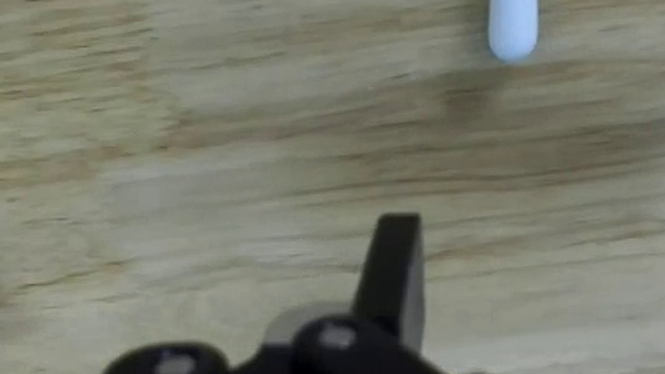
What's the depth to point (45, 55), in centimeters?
It's 26.7 centimeters away.
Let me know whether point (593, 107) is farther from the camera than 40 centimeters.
No.
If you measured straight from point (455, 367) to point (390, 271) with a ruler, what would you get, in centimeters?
Around 19.3 centimeters, point to point.
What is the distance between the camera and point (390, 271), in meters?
I'd say 0.136 meters.
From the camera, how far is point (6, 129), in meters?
Its depth is about 0.280 meters.
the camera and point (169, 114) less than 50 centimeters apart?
Yes.
